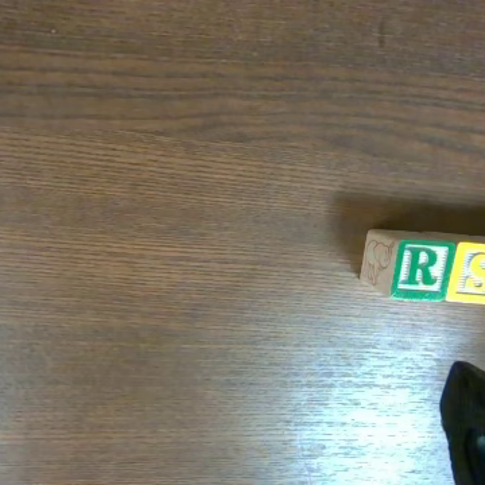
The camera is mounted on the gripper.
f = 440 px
[INFO] forward distance from fingertips along the tool axis to the yellow-faced cube at (x=482, y=271) (metres): 0.12
[INFO] the yellow-faced cube at (x=482, y=271) L-R distance from jaws (metres; positive means left): -0.14
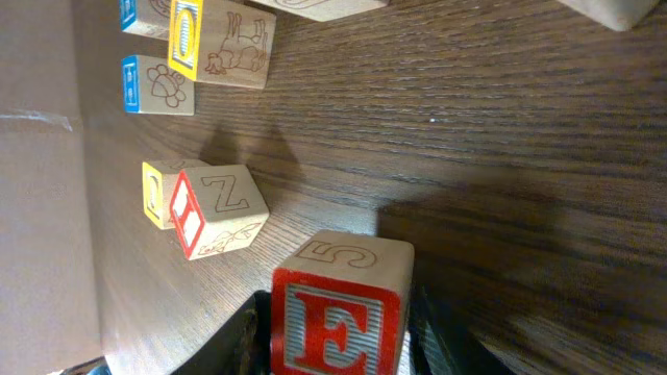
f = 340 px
[INFO] forward distance from fingertips along the tool axis to the yellow-faced cube at (x=221, y=31) (metres): 0.07
[INFO] the red-faced cube at (x=219, y=209) L-R distance from jaws (metres; use signs: + is left): 0.05
